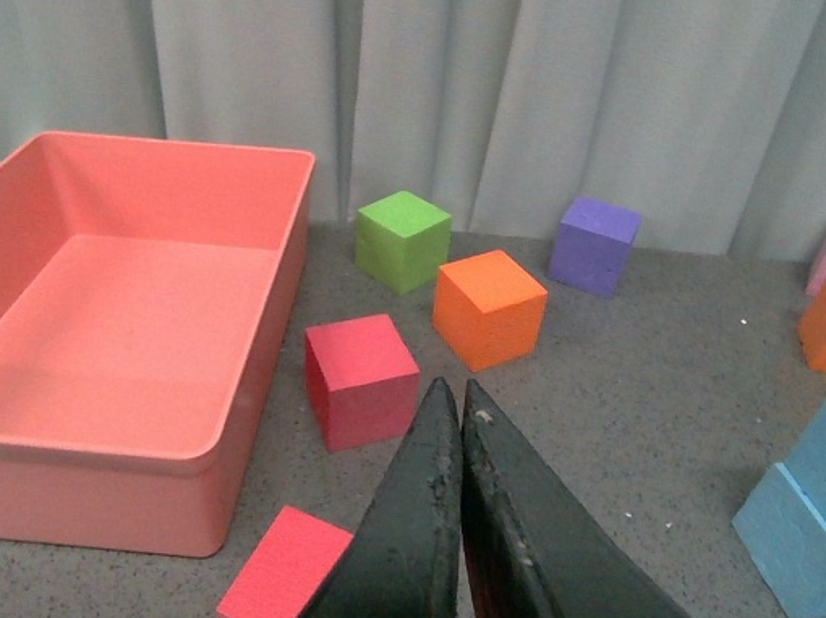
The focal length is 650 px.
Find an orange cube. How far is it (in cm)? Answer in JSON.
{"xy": [489, 303], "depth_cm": 46.9}
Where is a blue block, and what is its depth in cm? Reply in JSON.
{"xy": [802, 558], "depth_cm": 34.1}
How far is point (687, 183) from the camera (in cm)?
61.5
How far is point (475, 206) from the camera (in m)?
0.652
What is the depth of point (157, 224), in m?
0.605
